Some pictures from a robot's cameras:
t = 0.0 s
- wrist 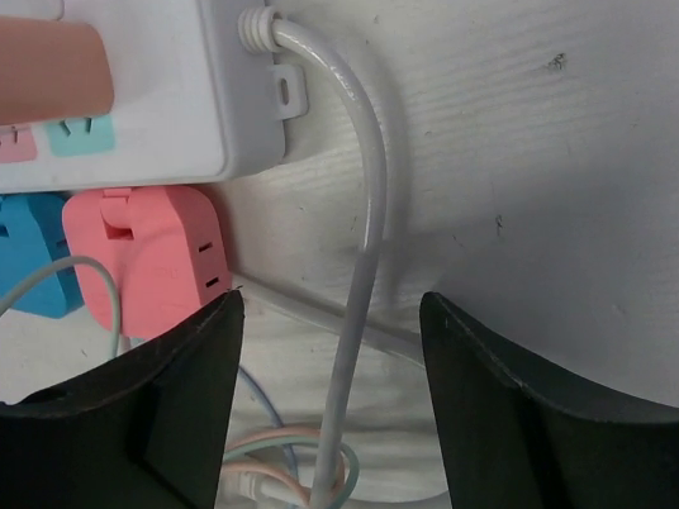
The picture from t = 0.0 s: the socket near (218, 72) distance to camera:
12.8 cm.
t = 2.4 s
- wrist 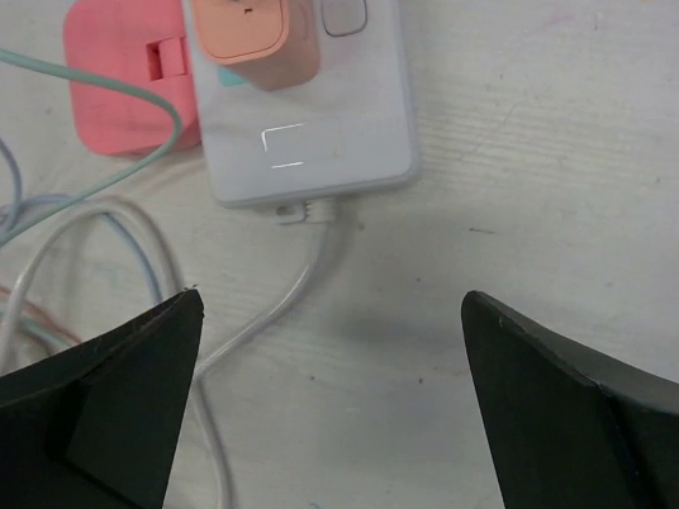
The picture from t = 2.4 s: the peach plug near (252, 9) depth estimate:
13.2 cm.
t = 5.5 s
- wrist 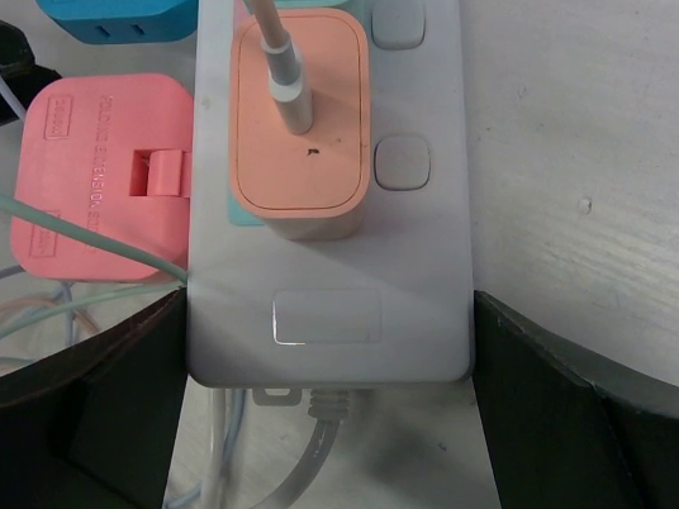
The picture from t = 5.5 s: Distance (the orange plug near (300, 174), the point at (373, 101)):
4.8 cm.
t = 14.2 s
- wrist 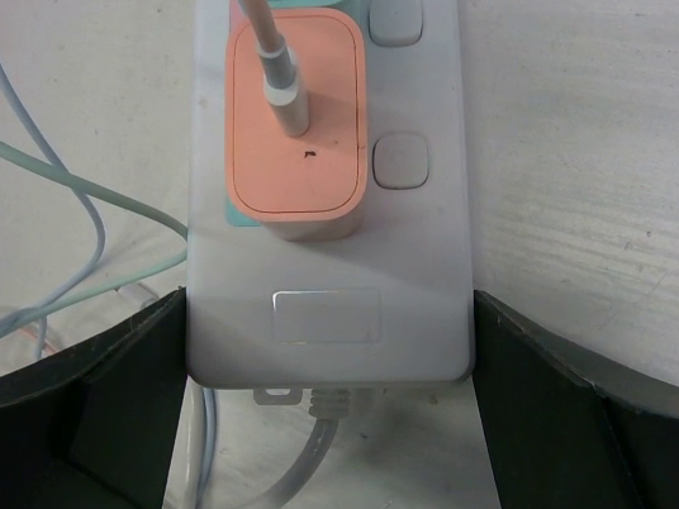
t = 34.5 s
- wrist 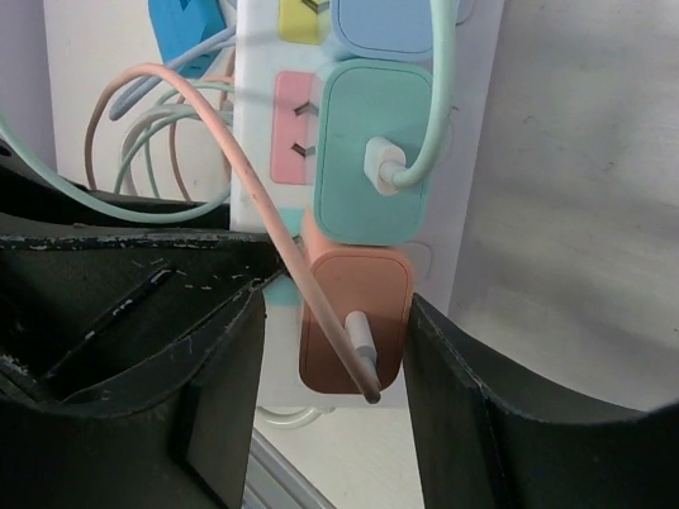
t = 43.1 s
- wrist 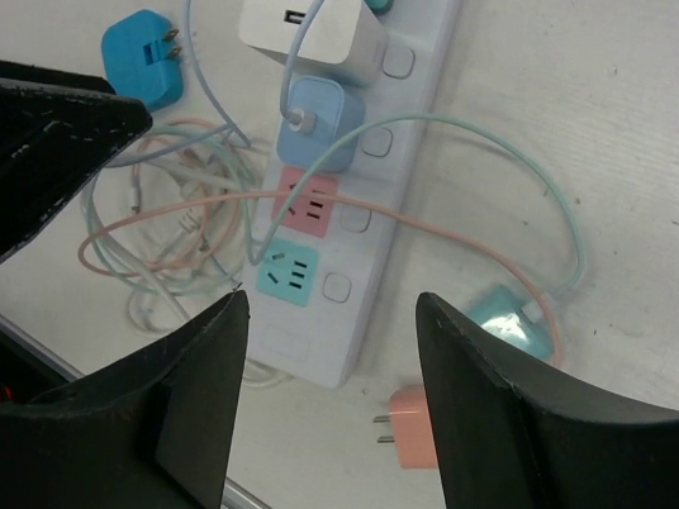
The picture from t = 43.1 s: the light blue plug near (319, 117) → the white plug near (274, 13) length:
4.9 cm.
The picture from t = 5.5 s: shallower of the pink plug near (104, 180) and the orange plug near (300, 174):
The orange plug.
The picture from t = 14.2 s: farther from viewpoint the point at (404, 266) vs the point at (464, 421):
The point at (464, 421).
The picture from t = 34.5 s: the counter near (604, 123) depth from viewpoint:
14.7 cm.
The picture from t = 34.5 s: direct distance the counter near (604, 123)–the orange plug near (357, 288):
9.1 cm.
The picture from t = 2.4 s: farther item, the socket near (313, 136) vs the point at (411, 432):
The point at (411, 432).
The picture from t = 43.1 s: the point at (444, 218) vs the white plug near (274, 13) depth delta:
6.9 cm.
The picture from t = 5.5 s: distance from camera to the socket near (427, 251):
13.1 cm.
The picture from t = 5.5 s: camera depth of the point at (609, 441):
7.2 cm.
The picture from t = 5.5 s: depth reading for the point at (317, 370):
13.2 cm.
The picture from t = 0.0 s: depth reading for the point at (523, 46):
12.1 cm.
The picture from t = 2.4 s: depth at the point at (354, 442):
21.6 cm.
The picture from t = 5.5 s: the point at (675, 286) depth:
13.5 cm.
